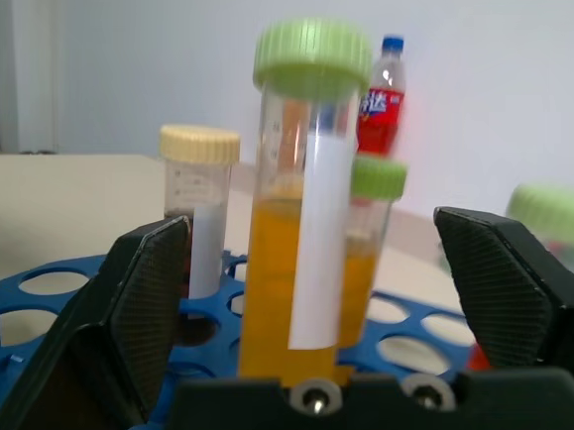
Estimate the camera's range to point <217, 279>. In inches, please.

7.1in

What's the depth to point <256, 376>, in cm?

11.3cm

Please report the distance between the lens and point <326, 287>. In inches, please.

4.0in

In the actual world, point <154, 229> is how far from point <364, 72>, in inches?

2.7in

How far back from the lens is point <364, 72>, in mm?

107mm

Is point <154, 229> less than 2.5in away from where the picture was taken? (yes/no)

no

